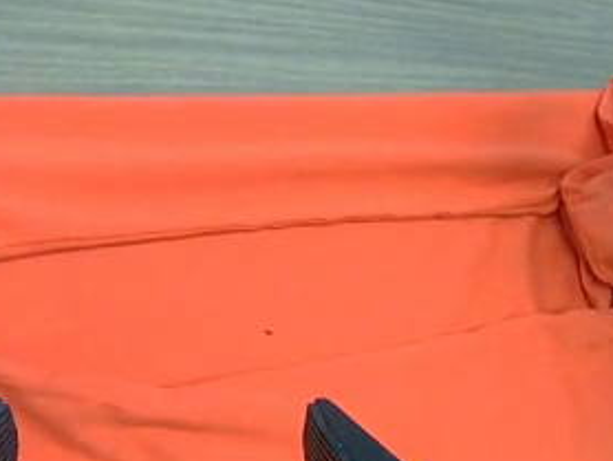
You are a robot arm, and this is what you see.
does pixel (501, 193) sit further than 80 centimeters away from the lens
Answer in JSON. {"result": false}
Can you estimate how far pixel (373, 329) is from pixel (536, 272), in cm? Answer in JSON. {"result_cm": 11.4}
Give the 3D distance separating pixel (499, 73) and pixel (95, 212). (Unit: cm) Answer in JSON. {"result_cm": 28.1}
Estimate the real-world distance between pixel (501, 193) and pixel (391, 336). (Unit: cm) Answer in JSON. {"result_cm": 11.9}
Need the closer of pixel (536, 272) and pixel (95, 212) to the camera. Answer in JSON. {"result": "pixel (95, 212)"}
